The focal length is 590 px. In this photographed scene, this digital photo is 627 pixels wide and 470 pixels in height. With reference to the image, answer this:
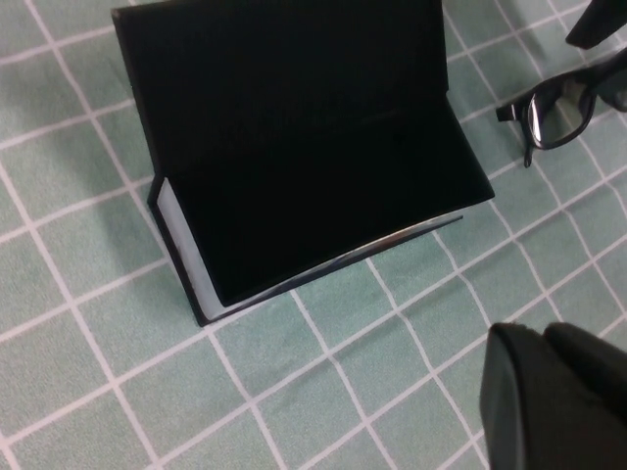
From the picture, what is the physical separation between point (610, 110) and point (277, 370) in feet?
0.959

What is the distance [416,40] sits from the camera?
0.295 meters

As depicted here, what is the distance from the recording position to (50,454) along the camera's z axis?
0.781ft

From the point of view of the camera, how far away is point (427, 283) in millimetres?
318

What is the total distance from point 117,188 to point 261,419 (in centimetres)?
12.6

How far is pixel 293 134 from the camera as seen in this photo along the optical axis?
0.270 m

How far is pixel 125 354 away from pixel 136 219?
62 millimetres

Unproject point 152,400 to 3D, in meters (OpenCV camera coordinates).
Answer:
(-0.068, 0.068, 0.256)

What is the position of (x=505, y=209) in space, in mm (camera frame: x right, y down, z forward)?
(116, -20, 352)

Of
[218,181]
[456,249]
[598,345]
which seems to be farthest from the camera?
[456,249]

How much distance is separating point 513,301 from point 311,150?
151 mm

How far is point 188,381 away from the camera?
0.862 ft

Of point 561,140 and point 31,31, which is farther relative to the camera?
point 561,140

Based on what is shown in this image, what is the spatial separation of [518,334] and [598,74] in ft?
1.076

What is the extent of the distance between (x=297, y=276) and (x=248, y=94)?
0.082 meters

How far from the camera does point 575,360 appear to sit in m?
0.093

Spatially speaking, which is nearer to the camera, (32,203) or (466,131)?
(32,203)

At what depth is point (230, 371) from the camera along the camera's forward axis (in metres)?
0.271

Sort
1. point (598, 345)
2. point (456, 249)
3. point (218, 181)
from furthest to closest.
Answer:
point (456, 249)
point (218, 181)
point (598, 345)

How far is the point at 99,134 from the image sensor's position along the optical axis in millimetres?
280

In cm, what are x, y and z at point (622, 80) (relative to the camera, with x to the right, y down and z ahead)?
(19.6, -10.2, 37.3)

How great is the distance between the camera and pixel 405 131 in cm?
29.5

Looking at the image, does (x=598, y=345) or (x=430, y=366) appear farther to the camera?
(x=430, y=366)
